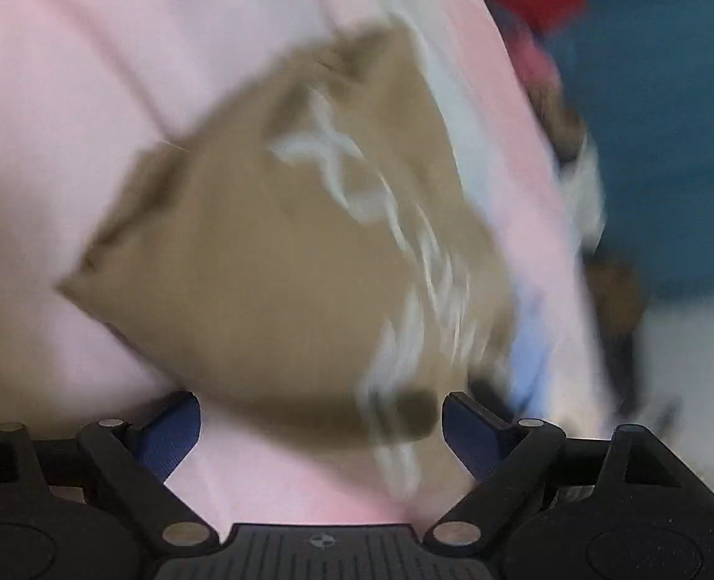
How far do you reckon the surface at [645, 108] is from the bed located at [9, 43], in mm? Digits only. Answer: 1828
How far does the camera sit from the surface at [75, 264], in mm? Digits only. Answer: 104
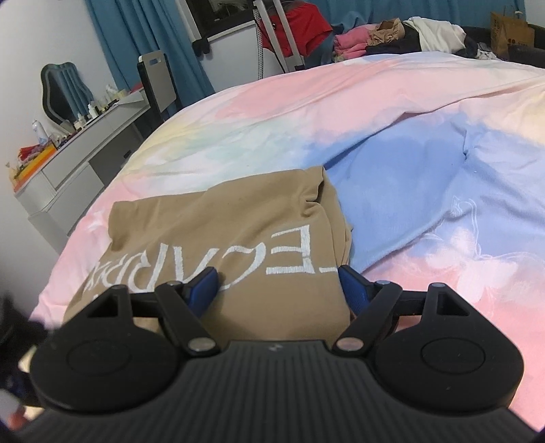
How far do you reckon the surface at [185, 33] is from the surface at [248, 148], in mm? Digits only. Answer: 1503
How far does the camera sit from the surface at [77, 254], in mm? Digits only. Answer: 315
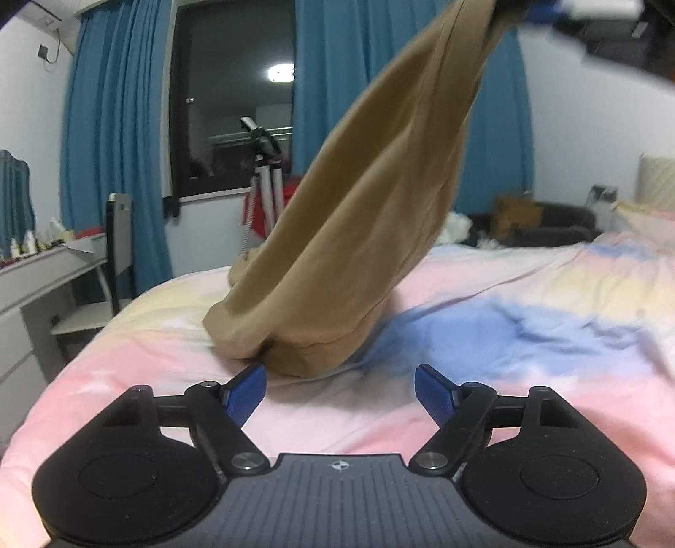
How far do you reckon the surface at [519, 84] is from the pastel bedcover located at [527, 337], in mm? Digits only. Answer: 2021
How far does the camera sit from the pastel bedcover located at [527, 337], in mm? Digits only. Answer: 331
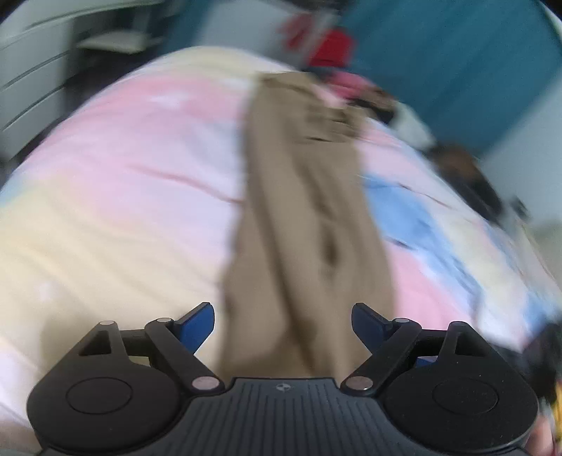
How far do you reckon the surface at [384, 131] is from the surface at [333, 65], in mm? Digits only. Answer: 846
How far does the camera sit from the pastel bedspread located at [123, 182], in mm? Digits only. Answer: 195
